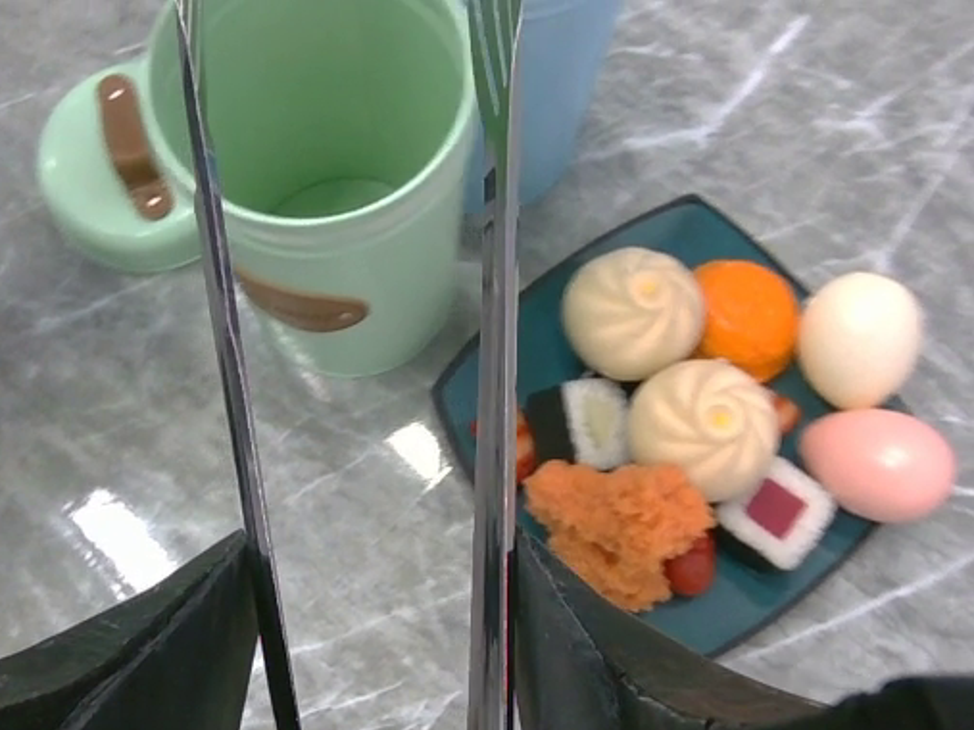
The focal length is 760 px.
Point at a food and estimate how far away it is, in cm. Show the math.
Location: (634, 310)
Endpoints: (570, 344), (694, 279)
Span in pixels = sqrt((694 - 570)^2 + (344 - 279)^2) = 140 px
Real span: about 5.7 cm
Distance = focal length * real span / span in pixels = 760 * 5.7 / 140 = 30.9 cm
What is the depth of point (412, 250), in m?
0.265
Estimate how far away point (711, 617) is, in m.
0.333
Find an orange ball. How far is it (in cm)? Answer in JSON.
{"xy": [750, 300], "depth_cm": 33.6}
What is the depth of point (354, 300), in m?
0.280
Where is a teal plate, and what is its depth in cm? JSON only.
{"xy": [746, 598], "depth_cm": 33.5}
